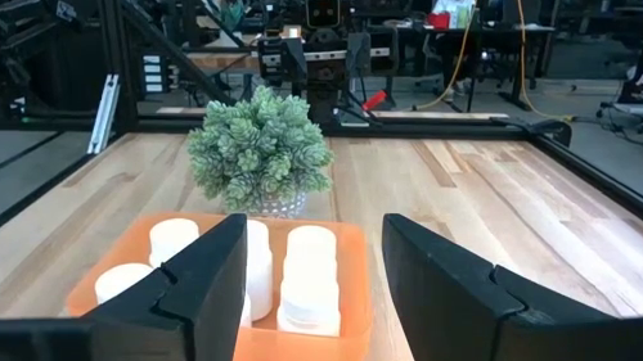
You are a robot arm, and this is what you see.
Input: How much deeper does the point at [605, 143] sit in the image than the point at [549, 177], in millimetres? Just the number.
Output: 2869
Input: Which one is less deep in the scene, the point at [611, 280] or the point at [344, 203]?
Output: point at [611, 280]
Input: Is the camera closer to the point at [76, 53] than to the point at [208, 292]?
Output: No.
Input: Give me the direct distance from the point at [603, 219] to the point at [611, 280]. Use millimetres. Just the number.
Output: 135
Input: What's the depth of the point at [603, 219] in this frame, in millimetres? Just the number.
Output: 512
Input: In three-dimensional space, how far apart are the point at [208, 292] and the point at [344, 203], in millimetres? Just the number.
Output: 458
Input: The point at [76, 53] to the point at [549, 177], how far, in millimetres? Just the number.
Output: 3232
